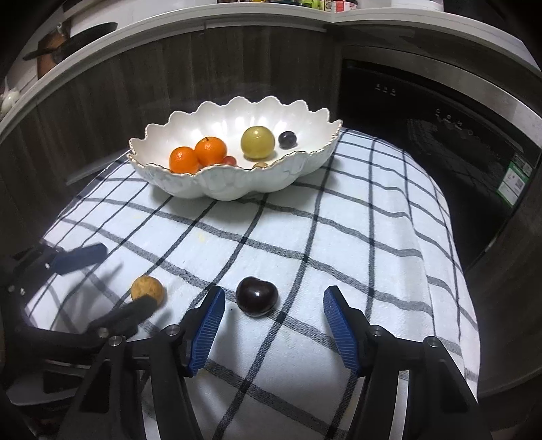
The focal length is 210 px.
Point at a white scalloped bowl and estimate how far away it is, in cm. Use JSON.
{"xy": [190, 127], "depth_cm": 31.6}
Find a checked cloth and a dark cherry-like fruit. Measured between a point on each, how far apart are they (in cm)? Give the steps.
Checked cloth: pixel (338, 237), depth: about 18.7 cm
Dark cherry-like fruit: pixel (256, 296), depth: about 12.8 cm
Offset in the image plane: about 8.0 cm
Depth offset = 18.7 - 12.8 = 5.9 cm
Total distance = sqrt(offset in the image plane^2 + depth offset^2) = sqrt(8.0^2 + 5.9^2) = 9.9 cm
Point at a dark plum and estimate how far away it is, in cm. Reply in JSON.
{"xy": [287, 139], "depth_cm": 29.0}
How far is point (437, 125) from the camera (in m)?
0.280
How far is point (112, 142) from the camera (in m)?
0.455
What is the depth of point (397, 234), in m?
0.182
